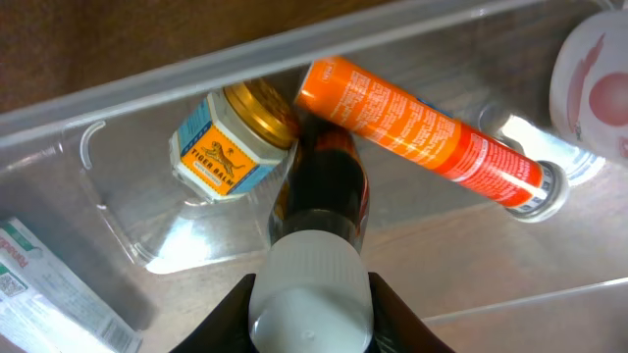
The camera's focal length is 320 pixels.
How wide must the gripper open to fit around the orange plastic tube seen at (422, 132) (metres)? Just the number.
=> 0.025
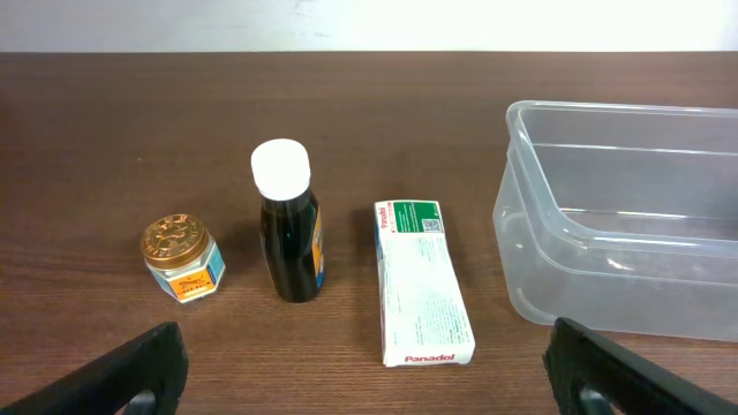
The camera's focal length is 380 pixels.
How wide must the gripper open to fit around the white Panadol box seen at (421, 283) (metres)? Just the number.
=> 0.050
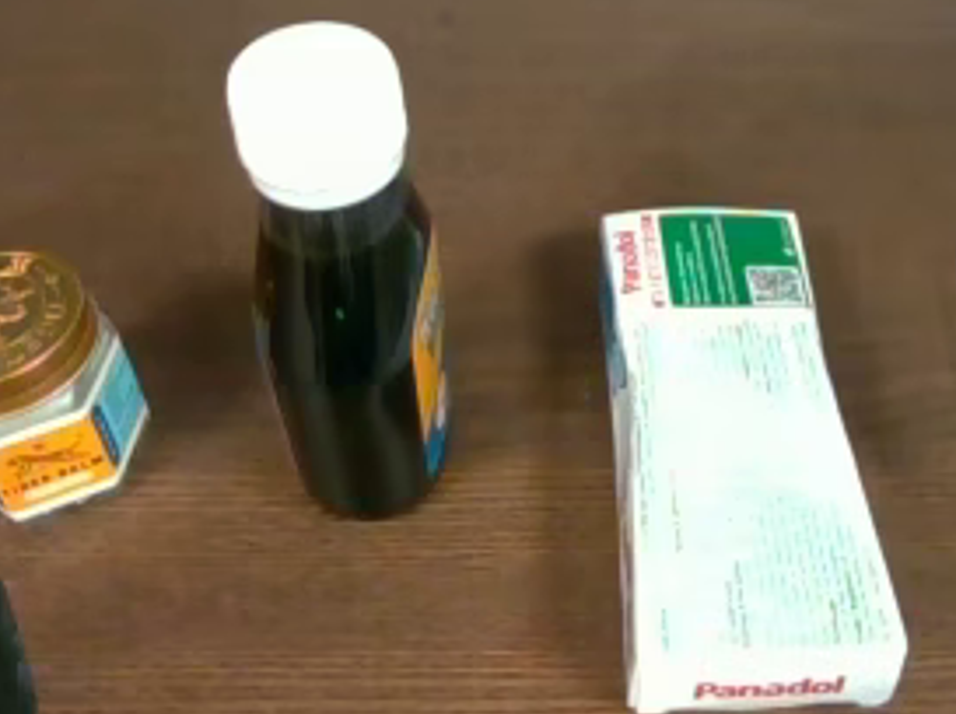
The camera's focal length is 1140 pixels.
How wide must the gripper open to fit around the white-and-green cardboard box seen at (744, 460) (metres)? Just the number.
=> 0.051
